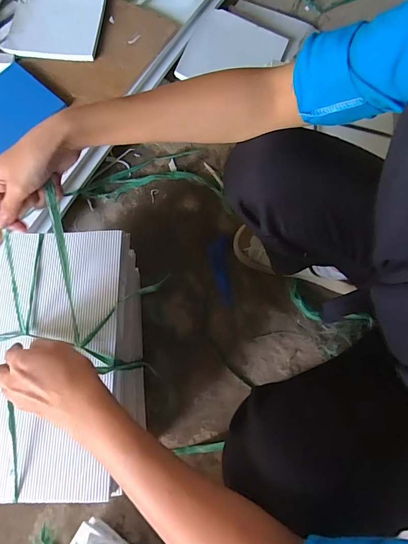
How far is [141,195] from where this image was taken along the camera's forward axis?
28.40 inches

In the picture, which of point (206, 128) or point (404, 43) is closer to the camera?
point (404, 43)

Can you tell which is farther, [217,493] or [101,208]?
[101,208]

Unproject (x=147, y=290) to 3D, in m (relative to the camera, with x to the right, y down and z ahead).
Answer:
(-0.067, 0.019, 0.445)

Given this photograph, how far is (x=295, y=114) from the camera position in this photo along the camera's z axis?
0.333 m

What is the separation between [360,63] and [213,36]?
630mm

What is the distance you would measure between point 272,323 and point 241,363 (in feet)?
0.290

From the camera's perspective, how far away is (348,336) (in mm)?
673

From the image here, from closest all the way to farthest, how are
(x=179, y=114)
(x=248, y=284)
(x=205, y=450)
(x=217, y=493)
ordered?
(x=217, y=493)
(x=179, y=114)
(x=205, y=450)
(x=248, y=284)

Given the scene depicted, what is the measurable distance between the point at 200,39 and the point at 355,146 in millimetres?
519

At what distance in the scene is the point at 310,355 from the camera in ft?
2.194

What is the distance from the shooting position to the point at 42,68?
679 mm

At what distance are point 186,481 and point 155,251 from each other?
0.460 meters

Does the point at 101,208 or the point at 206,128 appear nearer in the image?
the point at 206,128

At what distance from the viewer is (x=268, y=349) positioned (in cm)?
67.2

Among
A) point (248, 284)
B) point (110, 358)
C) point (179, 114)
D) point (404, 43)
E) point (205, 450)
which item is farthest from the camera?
point (248, 284)

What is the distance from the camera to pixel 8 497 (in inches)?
16.37

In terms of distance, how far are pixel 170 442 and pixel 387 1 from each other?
1155mm

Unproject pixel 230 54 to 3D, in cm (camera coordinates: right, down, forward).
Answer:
(6.2, -49.5, 78.0)

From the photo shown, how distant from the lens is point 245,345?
673 mm

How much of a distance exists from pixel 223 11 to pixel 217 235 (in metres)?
0.506

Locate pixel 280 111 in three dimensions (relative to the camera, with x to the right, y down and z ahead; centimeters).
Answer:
(7.1, -15.1, 33.0)

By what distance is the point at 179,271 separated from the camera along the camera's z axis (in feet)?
2.287
